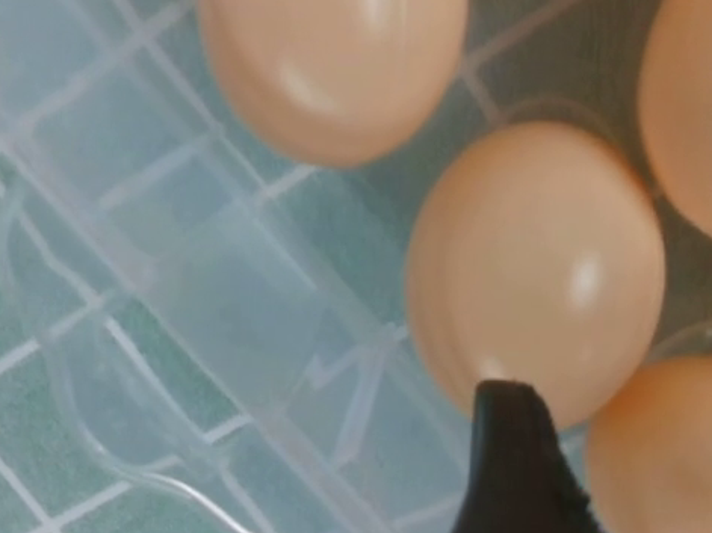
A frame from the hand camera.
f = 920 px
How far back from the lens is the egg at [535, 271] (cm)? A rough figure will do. 14
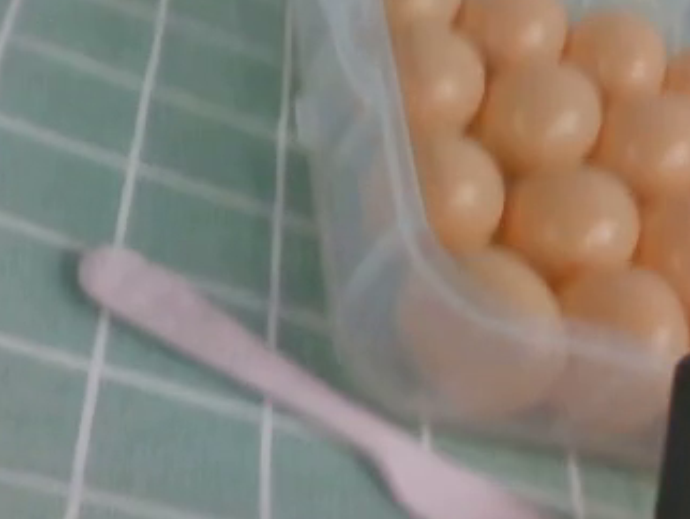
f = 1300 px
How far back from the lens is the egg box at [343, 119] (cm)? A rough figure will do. 39
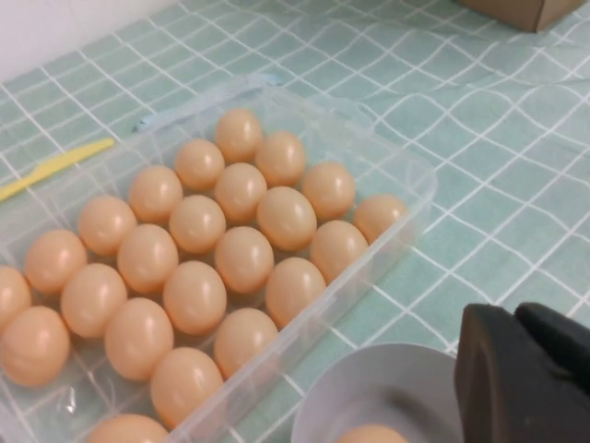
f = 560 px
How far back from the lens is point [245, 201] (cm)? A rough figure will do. 44
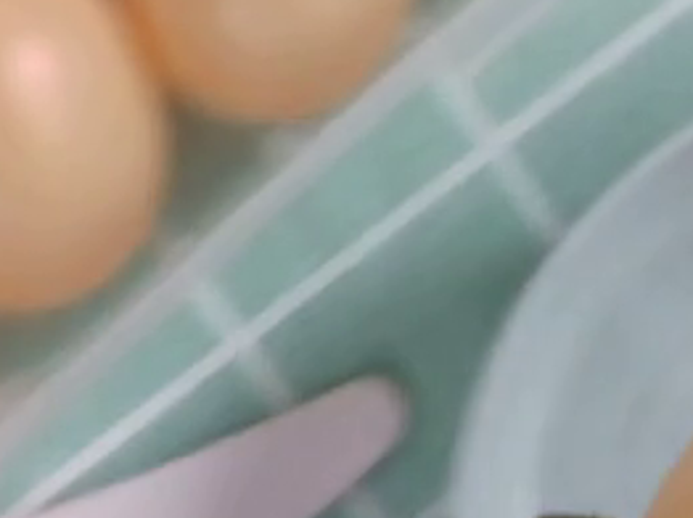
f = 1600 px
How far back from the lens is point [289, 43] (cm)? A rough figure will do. 21
